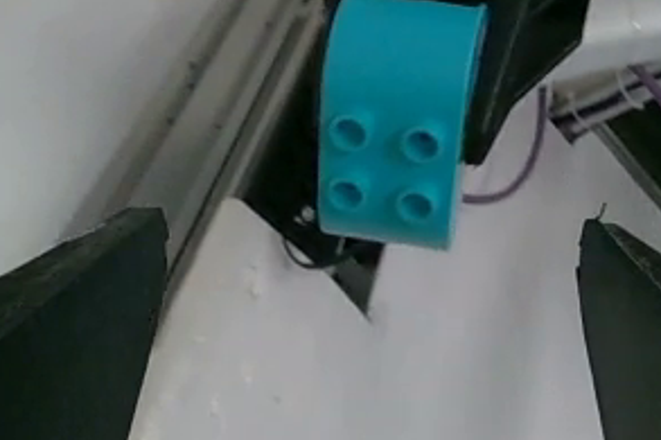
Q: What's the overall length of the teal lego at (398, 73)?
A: 5.6 centimeters.
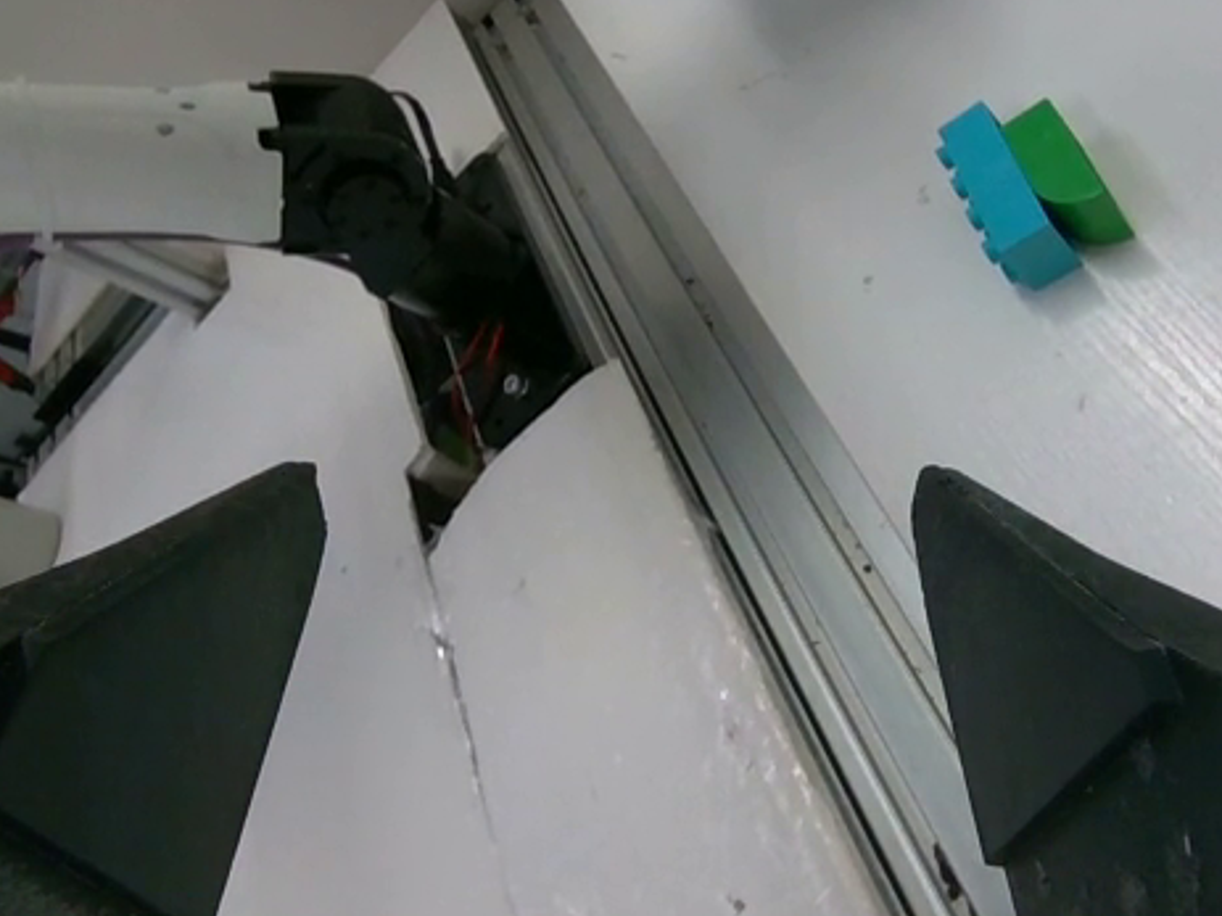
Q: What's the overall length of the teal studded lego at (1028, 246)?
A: 6.9 centimeters.
